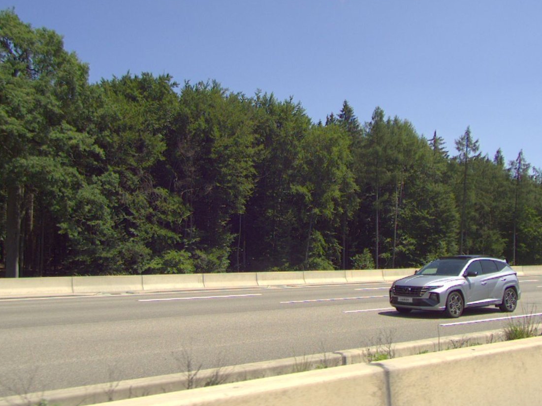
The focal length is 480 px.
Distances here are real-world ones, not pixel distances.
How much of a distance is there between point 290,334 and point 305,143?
53646mm

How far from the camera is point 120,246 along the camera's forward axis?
44069 millimetres

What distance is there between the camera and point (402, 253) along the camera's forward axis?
77.3 metres

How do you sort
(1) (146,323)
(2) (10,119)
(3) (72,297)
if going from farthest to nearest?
(2) (10,119) > (3) (72,297) > (1) (146,323)

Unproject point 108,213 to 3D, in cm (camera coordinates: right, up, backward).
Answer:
(-1461, -84, -4247)

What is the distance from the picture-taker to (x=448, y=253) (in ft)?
250

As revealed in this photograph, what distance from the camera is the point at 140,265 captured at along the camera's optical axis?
48.0 meters

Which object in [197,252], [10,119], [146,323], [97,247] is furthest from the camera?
[197,252]

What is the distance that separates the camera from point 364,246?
235 feet

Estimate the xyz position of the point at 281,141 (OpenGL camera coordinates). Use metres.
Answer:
(1.29, 7.42, -62.44)

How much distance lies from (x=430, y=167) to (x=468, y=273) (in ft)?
219

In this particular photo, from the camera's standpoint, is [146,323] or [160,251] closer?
[146,323]

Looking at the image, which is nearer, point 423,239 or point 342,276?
point 342,276

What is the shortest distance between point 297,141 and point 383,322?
5344 centimetres

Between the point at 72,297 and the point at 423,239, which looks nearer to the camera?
the point at 72,297

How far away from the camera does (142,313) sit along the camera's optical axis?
1351 cm

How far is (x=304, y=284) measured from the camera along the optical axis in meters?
27.1

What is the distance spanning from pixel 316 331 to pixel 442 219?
71593mm

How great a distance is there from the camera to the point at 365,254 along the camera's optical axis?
73195 mm

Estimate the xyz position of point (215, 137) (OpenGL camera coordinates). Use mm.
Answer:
(-5911, 6618, -51637)

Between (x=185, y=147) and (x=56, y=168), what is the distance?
63.7 feet

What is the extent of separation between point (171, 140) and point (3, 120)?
25.7 meters

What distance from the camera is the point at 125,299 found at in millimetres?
18347
